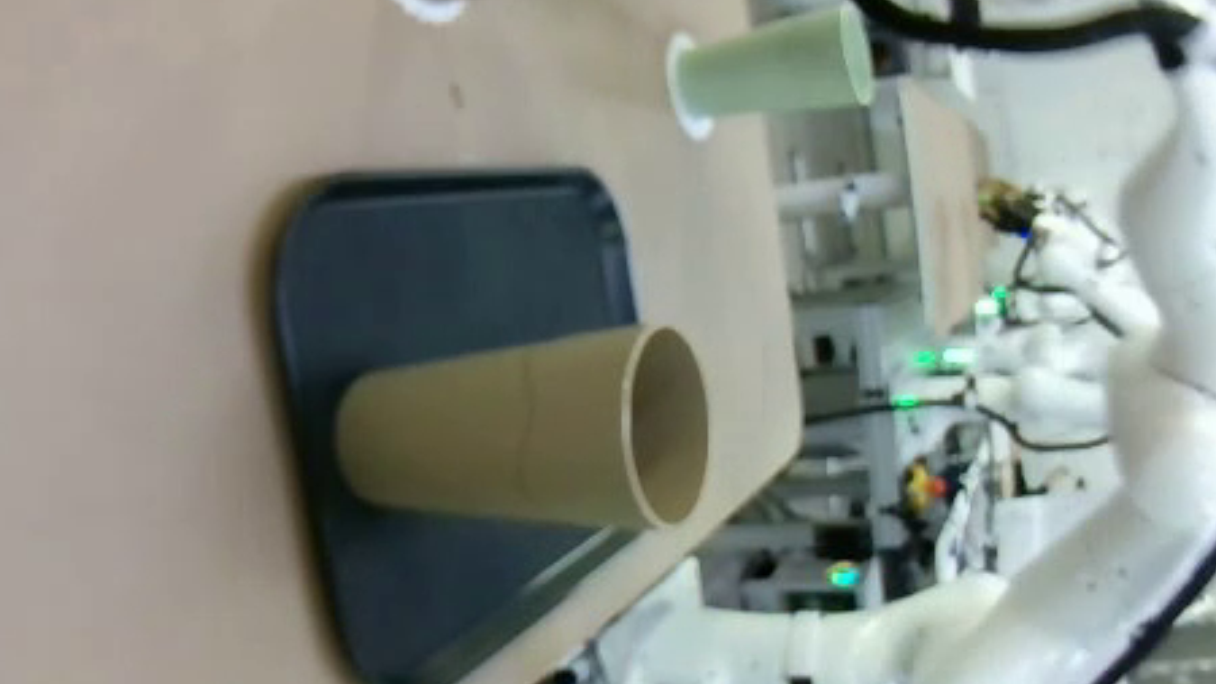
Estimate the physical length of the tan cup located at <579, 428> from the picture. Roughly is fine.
17 cm.
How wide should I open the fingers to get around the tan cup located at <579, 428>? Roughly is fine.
7 cm.
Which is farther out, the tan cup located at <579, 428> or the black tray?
The black tray.
